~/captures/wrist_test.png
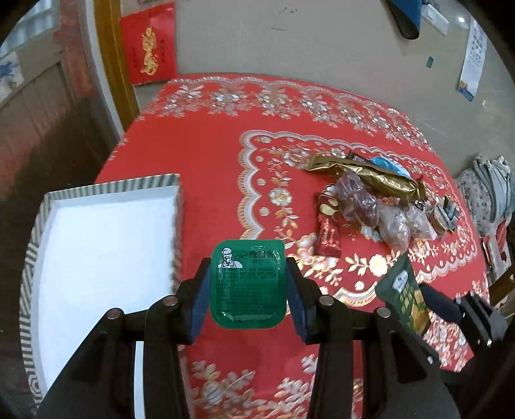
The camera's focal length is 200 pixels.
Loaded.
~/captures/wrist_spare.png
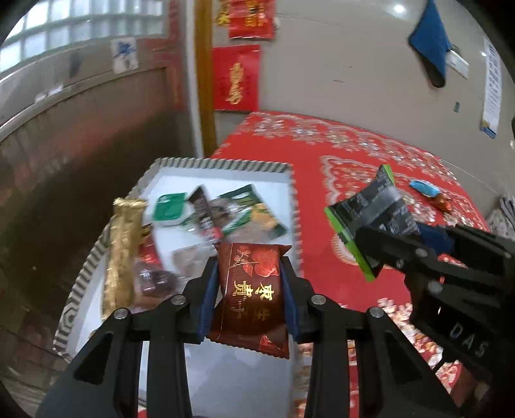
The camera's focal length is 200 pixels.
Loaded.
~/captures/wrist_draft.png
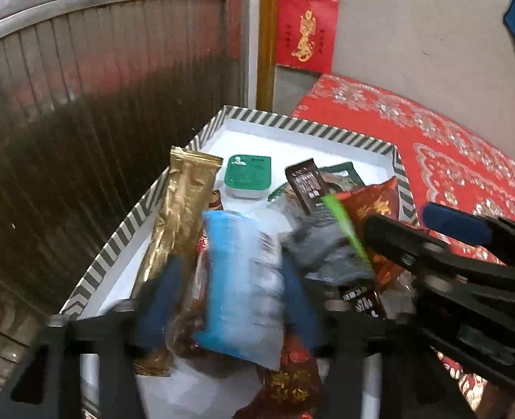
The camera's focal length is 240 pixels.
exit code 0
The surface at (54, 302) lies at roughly 26.7 cm from the camera.
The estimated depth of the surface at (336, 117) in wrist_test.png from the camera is 38.0 cm.
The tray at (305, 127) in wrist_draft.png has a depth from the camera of 27.5 cm.
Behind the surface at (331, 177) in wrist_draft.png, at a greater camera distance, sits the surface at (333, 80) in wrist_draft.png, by 34.8 cm.
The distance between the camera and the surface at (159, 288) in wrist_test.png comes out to 17.0 cm.
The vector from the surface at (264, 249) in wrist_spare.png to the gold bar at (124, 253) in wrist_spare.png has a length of 15.4 cm.
